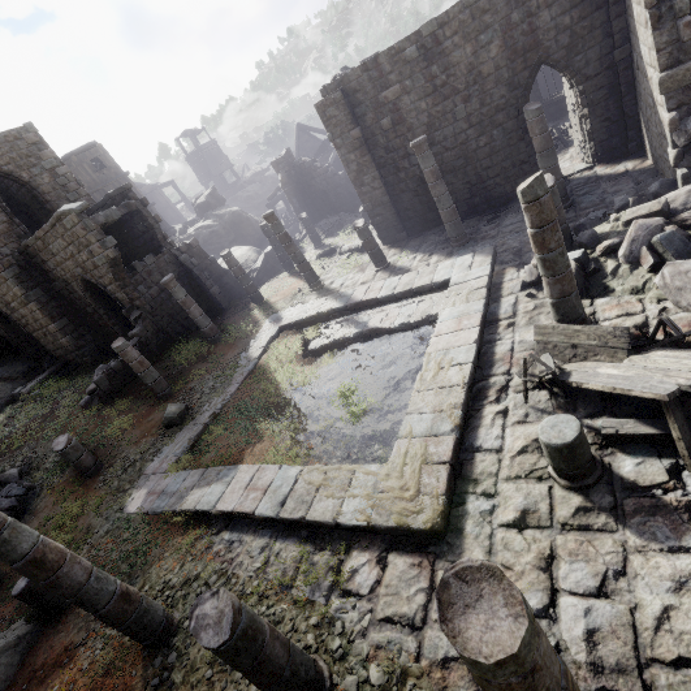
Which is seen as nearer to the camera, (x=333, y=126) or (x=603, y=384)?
(x=603, y=384)

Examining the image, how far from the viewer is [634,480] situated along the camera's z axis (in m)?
5.61

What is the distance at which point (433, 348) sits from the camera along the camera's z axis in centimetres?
1004

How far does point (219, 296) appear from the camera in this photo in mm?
21464

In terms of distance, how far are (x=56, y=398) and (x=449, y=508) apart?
1860 cm

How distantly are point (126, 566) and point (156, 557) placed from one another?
82 cm

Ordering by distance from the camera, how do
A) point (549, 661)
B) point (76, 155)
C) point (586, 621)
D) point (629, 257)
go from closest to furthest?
point (549, 661) < point (586, 621) < point (629, 257) < point (76, 155)

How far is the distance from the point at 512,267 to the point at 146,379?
13.0m

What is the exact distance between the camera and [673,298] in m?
7.53

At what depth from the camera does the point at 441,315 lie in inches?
437

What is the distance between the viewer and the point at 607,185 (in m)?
13.1

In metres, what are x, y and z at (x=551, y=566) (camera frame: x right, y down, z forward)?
(2.70, 2.90, 5.35)

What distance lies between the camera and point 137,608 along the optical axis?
7.17 metres

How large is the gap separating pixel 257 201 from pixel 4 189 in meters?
28.8

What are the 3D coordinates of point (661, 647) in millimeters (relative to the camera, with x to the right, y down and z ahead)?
(3296, 3141, 4205)

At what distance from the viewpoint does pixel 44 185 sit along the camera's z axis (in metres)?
20.9

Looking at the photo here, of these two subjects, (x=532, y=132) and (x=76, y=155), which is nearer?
(x=532, y=132)

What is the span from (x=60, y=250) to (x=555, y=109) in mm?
25175

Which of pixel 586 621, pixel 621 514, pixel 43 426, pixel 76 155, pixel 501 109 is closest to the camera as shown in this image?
pixel 586 621

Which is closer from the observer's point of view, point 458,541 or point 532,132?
point 458,541

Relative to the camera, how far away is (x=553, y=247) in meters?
7.41

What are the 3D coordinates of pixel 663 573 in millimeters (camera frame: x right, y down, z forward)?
(3683, 2637, 4677)

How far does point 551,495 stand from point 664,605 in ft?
5.95
